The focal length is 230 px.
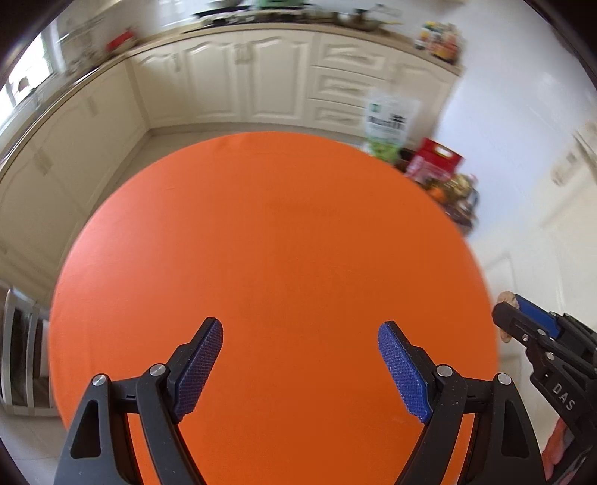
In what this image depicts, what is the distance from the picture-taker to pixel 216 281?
242mm

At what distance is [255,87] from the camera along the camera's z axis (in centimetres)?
118.0

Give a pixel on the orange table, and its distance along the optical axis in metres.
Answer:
[275,242], 0.268 metres

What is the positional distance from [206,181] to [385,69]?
4.284ft

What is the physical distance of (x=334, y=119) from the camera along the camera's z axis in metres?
1.332

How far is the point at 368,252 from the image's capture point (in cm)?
27.1

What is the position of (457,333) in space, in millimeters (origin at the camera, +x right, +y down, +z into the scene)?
(181, 82, 229)

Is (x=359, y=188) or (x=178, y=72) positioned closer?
(x=359, y=188)

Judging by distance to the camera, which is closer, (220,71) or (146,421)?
(146,421)

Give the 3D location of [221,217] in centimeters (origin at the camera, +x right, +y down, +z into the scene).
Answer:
(-9.7, -5.5, 28.0)

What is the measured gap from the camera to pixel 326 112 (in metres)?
1.291

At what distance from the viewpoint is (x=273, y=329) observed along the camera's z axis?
22.3 cm

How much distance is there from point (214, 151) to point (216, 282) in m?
0.229

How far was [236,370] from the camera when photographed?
0.201 m

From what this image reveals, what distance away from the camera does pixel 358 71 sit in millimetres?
1010

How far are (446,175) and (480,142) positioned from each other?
0.280 metres

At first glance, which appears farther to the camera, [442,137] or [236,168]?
[442,137]

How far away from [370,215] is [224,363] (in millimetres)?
242

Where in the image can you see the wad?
(506, 299)
